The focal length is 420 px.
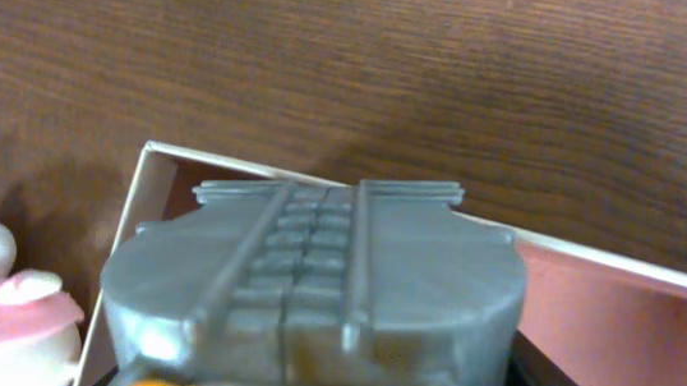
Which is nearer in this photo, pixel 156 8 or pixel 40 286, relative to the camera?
pixel 40 286

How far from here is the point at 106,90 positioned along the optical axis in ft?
0.658

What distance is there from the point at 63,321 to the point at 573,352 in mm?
202

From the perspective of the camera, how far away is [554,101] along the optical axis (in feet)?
0.541

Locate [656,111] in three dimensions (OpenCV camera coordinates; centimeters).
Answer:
(11.5, -3.0, 15.9)

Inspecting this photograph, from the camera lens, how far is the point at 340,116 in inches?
7.06

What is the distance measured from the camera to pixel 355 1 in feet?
0.601

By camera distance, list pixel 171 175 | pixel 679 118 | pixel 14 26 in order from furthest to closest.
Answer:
pixel 14 26 → pixel 171 175 → pixel 679 118

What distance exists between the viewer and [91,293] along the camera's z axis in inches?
7.50

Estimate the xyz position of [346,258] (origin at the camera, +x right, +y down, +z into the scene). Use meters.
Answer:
(0.000, 0.010, 0.066)

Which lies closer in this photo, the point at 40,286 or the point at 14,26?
the point at 40,286

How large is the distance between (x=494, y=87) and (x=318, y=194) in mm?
111

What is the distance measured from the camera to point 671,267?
0.502 ft

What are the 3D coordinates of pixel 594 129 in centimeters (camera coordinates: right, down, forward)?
(9.4, -2.4, 16.2)

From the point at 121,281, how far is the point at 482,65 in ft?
0.516

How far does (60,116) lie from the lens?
20.4 cm

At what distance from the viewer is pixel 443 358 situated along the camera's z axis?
0.181 feet

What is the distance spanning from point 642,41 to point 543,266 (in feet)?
0.307

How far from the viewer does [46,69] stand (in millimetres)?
208

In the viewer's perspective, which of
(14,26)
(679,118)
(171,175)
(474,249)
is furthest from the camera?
(14,26)

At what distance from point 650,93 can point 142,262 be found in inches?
7.13

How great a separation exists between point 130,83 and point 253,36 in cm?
6.7
